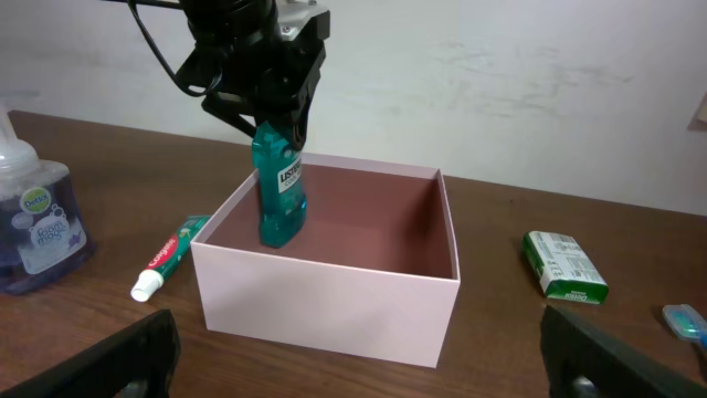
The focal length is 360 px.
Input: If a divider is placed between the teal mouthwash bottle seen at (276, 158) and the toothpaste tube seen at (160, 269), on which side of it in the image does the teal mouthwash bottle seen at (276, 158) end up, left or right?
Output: right
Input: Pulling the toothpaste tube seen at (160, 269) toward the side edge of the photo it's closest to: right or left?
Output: left
